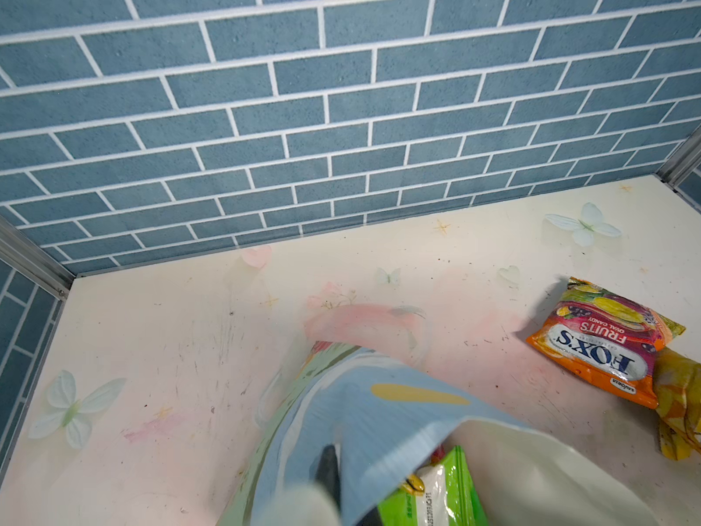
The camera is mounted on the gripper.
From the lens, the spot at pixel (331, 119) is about 42.5 centimeters away.
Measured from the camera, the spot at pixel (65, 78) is 32.6 centimeters away.
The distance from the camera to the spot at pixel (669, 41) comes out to 45.8 centimeters.
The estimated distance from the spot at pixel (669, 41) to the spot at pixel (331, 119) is 48.0 centimeters.
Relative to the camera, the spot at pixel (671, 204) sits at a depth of 58.6 centimeters.
